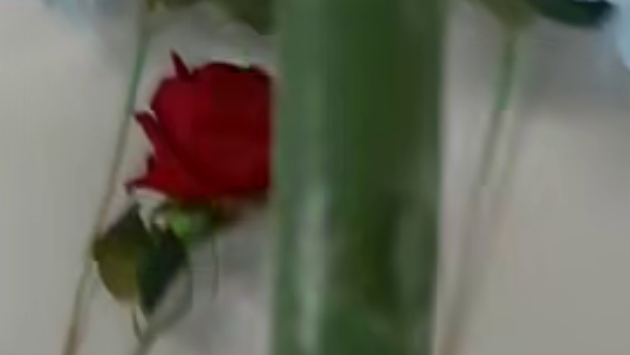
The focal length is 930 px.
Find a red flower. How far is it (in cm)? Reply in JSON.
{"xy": [217, 130], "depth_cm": 40.5}
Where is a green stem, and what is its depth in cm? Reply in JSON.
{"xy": [76, 330], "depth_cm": 50.8}
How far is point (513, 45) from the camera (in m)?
0.410
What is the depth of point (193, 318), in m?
0.474
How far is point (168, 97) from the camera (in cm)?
41.2
